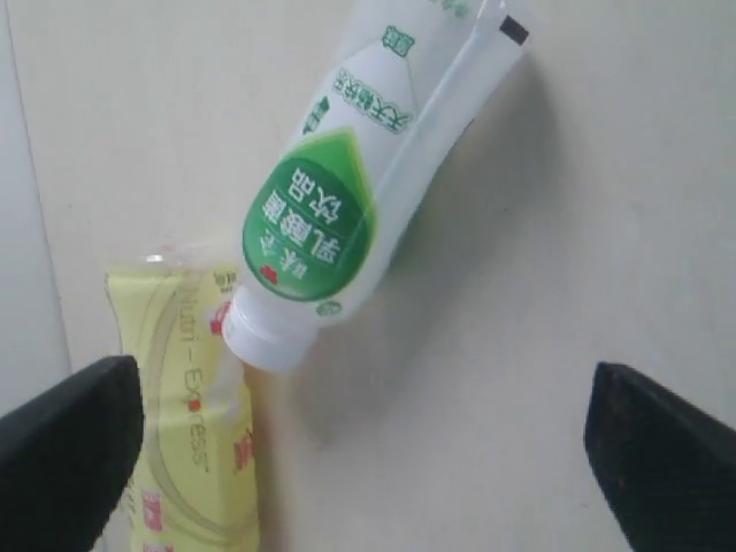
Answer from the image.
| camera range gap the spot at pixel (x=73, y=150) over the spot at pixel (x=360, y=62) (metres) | 0.17 |
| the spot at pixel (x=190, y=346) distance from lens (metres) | 0.27 |
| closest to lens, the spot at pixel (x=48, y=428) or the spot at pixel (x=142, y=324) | spot at pixel (x=48, y=428) |
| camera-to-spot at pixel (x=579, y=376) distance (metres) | 0.23 |
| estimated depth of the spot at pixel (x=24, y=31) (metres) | 0.37 |
